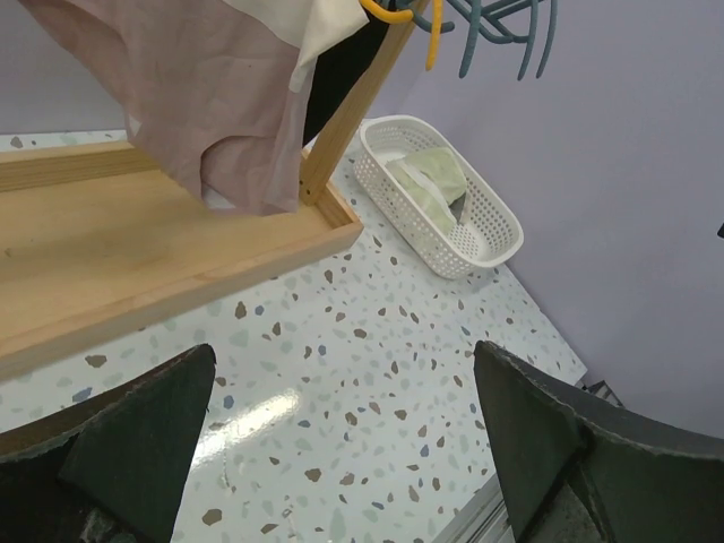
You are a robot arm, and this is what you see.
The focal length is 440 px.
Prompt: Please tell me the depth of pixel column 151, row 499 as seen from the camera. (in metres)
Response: 0.102

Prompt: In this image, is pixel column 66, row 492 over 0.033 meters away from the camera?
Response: Yes

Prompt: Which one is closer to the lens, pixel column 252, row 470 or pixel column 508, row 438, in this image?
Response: pixel column 508, row 438

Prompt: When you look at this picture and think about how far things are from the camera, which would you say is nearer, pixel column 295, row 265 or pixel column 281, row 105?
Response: pixel column 281, row 105

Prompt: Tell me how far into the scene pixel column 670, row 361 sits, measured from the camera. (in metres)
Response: 0.766

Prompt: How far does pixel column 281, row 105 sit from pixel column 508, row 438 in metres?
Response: 0.323

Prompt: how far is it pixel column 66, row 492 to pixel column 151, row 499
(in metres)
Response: 0.033

